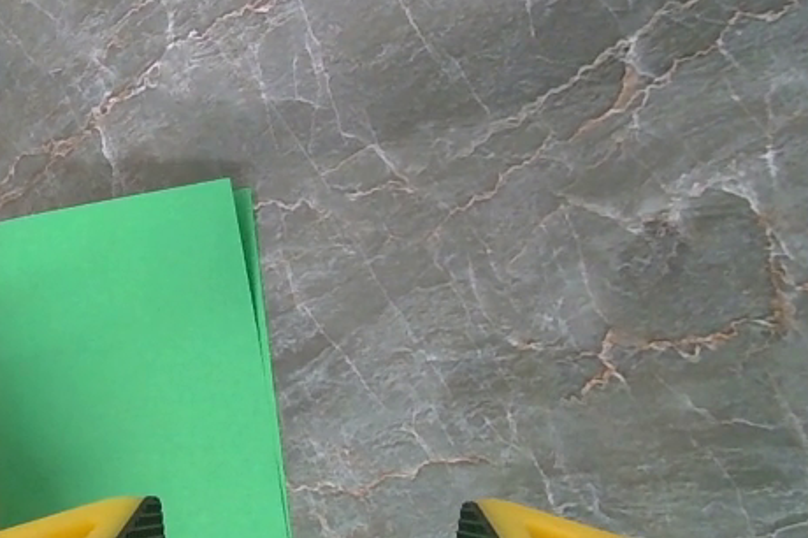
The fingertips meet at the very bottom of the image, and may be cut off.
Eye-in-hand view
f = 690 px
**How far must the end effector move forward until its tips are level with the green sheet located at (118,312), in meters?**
0.092m

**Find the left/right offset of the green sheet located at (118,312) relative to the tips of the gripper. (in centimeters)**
5.1cm left

